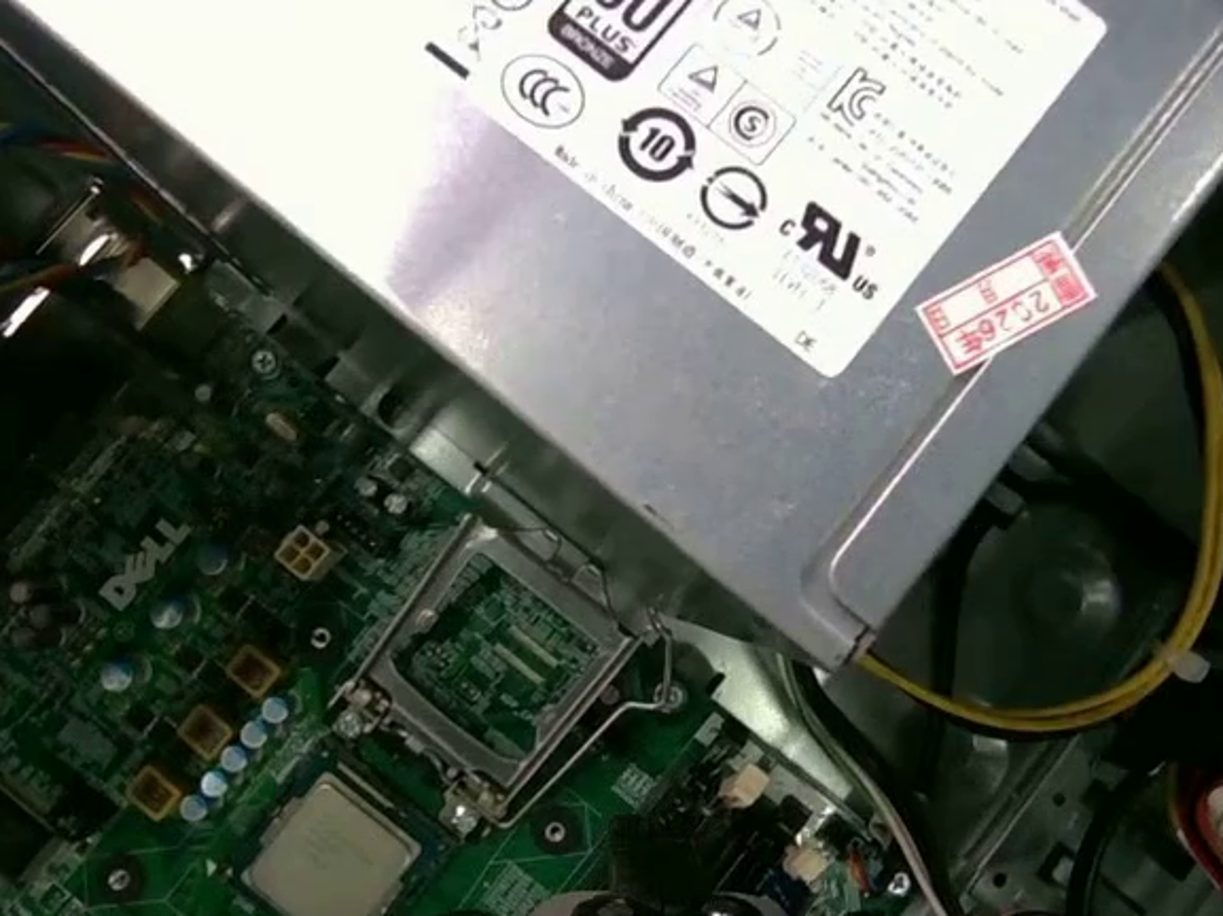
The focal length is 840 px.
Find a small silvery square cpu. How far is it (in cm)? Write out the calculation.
Location: (331, 859)
Endpoints: (278, 819), (384, 910)
Size in pixels = sqrt((384 - 278)^2 + (910 - 819)^2) = 140 px
True size: about 3.3 cm
Distance = focal length * true size / size in pixels = 840 * 3.3 / 140 = 19.8 cm
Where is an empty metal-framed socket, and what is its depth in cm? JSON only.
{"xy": [492, 664], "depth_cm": 20.9}
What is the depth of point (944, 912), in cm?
20.0
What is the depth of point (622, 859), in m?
0.13
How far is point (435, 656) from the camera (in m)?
0.21
